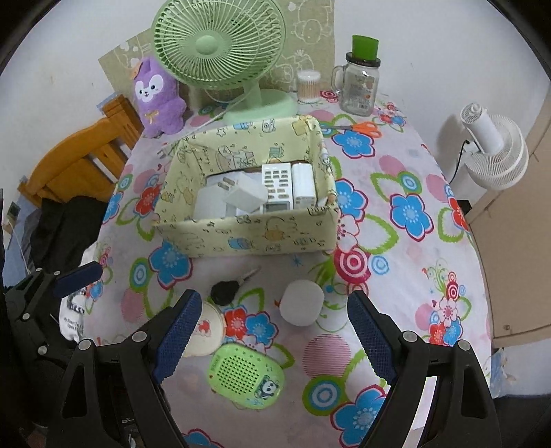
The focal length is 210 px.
far object the green perforated panda gadget @ <246, 375> vs the black car key @ <226, 291> - the black car key
the white charger plug @ <244, 193> depth estimate - 25.2 cm
the cream round bear-eared case @ <205, 332>-the white remote @ <275, 185> closer to camera - the cream round bear-eared case
farther item, the surface at <375, 333> vs the yellow patterned box @ <248, 235> - the yellow patterned box @ <248, 235>
d(the white remote @ <275, 185>, the surface at <196, 111>) - 39.4 cm
